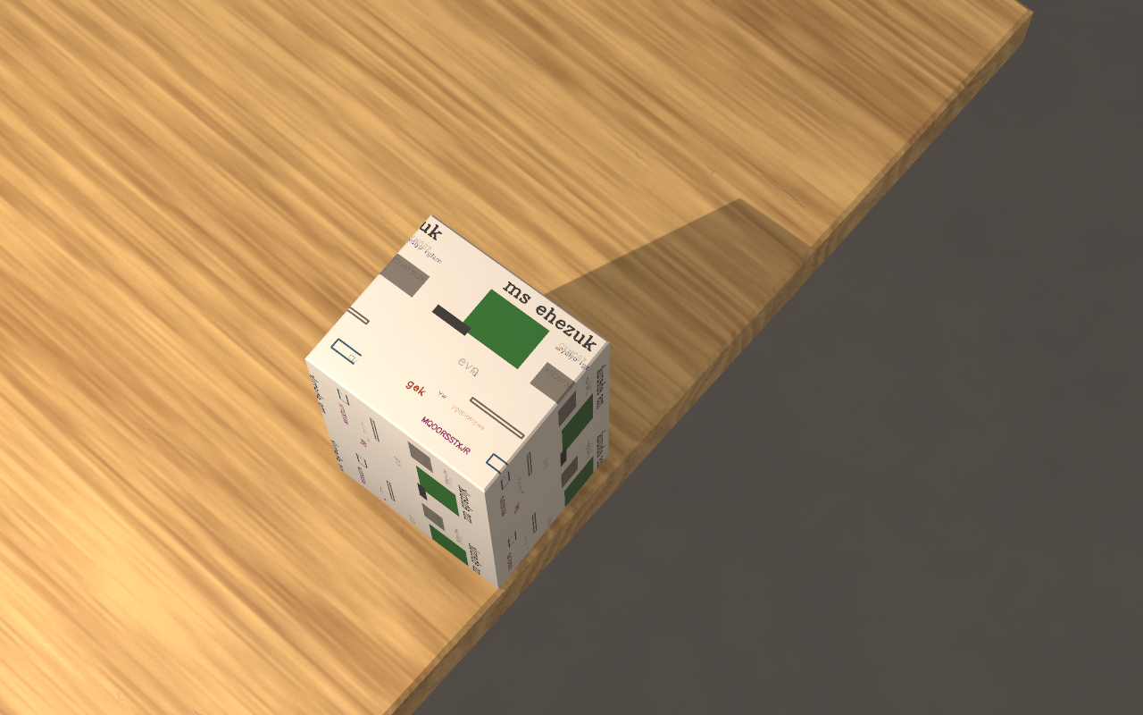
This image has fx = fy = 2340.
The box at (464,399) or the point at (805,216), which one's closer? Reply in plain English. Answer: Looks like the box at (464,399).
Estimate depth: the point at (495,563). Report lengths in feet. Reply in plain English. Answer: Somewhere near 2.7 ft.
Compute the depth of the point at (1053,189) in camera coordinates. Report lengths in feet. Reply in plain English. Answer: 5.7 ft or so.
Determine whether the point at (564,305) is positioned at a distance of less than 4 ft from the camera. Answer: Yes.
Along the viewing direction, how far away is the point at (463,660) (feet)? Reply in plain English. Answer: About 5.3 ft from the camera.
